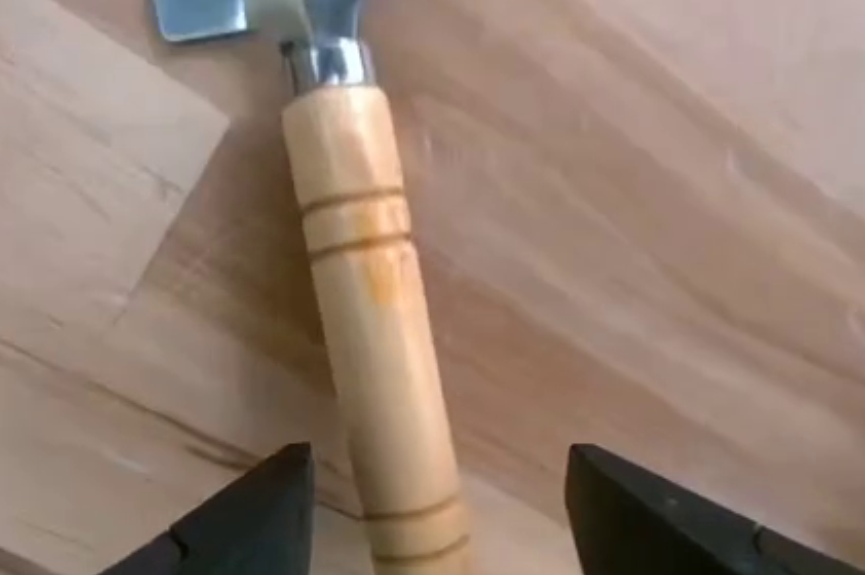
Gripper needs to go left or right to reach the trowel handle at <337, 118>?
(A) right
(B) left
(B)
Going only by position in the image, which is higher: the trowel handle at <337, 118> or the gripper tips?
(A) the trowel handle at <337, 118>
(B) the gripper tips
(A)
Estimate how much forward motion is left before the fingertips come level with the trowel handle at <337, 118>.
0.5 centimeters
